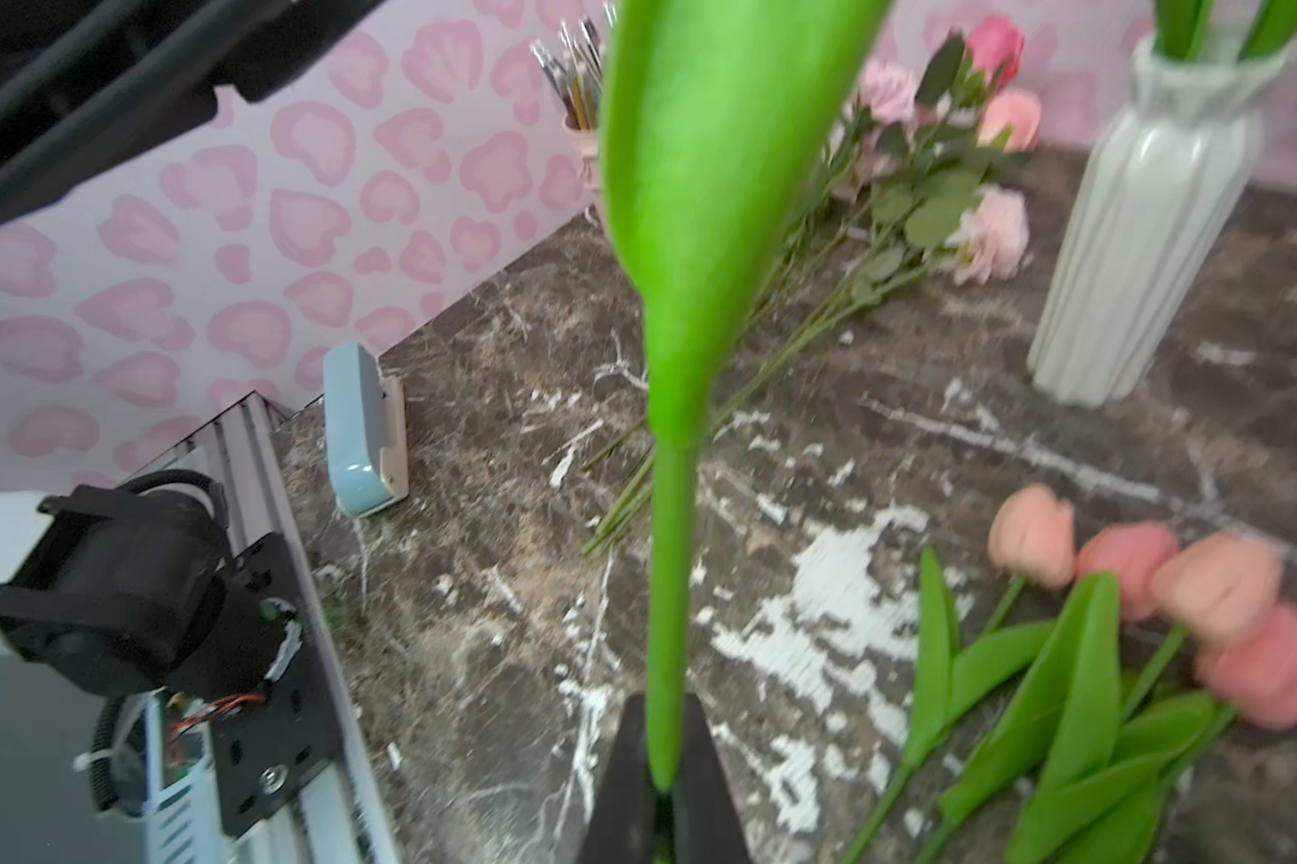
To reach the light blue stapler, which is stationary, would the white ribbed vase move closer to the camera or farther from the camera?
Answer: farther
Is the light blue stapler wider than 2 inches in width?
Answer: yes
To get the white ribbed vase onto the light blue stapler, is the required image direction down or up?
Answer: down
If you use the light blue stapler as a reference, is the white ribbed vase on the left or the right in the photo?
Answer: right
